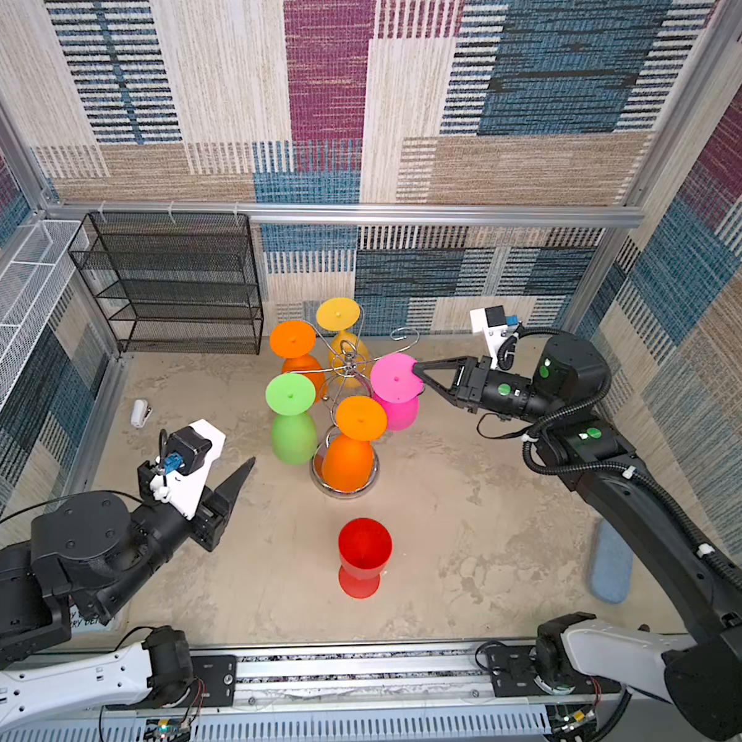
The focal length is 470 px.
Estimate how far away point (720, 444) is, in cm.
79.0
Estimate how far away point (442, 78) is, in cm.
79.7
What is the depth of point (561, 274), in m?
1.14
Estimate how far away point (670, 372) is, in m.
0.90
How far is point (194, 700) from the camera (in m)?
0.73
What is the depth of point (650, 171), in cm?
90.7
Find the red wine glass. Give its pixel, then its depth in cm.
(365, 549), 79.6 cm
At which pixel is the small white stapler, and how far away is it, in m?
(141, 410), 1.053 m
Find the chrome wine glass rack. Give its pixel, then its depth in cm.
(348, 493), 96.4 cm
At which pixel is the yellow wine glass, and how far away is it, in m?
(350, 361), 0.741 m
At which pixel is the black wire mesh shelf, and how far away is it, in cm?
(166, 282), 112.6 cm
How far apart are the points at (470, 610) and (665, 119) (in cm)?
95.0
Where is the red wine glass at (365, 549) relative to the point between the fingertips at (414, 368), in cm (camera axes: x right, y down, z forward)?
-6.1, 30.3, 11.8
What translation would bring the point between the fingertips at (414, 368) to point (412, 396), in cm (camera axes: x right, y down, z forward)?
-0.3, 4.0, -0.1
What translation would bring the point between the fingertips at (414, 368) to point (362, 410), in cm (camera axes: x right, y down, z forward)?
-7.4, 6.1, 1.0
